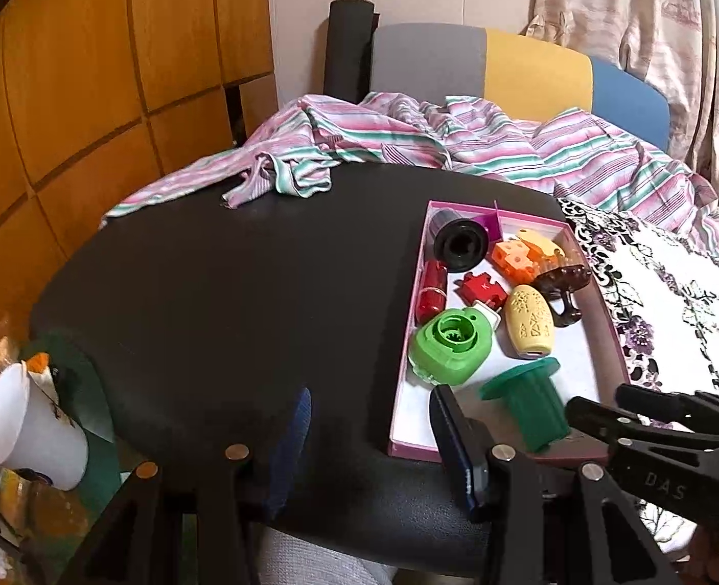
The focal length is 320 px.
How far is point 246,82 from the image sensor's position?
979mm

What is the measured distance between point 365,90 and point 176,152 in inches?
26.68

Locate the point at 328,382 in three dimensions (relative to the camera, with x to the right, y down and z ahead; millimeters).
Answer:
(-24, 70, 237)

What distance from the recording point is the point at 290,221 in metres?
0.411

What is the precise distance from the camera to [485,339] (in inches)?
8.33

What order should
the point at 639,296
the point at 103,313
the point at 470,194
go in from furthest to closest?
the point at 470,194
the point at 103,313
the point at 639,296

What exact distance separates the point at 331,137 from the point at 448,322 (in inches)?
18.82

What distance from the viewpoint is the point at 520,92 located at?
75.1 centimetres

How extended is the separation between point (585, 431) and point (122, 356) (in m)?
0.401

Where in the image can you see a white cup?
(29, 422)

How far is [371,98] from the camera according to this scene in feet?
2.988

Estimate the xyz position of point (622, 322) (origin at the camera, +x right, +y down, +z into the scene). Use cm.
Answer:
(28.9, 2.9, 25.4)

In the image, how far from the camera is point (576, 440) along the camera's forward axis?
17.3 centimetres

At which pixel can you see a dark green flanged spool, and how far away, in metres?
(532, 401), 0.177 metres

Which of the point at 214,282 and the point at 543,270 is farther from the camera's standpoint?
the point at 214,282

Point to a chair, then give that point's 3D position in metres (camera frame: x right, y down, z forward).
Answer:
[479, 64], at (0.369, -0.731, 0.748)

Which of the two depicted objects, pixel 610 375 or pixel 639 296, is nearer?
pixel 610 375

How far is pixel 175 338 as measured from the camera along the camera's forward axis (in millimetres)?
275

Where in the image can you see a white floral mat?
[673, 299]

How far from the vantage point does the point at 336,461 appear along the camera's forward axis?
19.1 cm

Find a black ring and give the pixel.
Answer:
[461, 245]

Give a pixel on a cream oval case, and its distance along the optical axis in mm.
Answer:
(530, 322), 227 mm

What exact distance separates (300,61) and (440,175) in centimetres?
108.9
